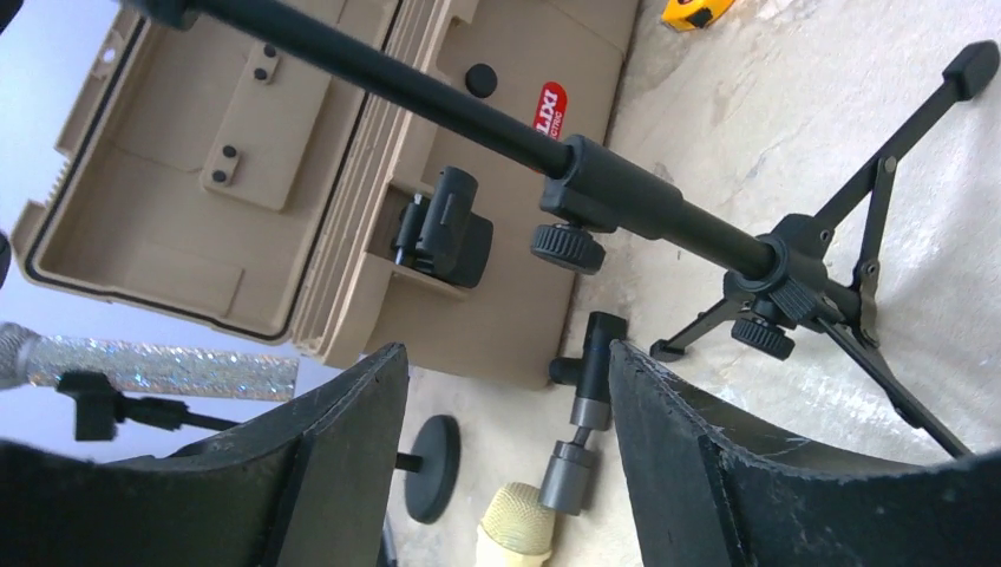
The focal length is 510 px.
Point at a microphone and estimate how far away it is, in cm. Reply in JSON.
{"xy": [516, 525], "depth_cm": 31.9}
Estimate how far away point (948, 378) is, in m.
0.181
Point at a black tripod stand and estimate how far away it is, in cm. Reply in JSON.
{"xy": [606, 195], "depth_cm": 14.6}
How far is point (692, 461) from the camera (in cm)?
8.4
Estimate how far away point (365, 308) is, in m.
0.303
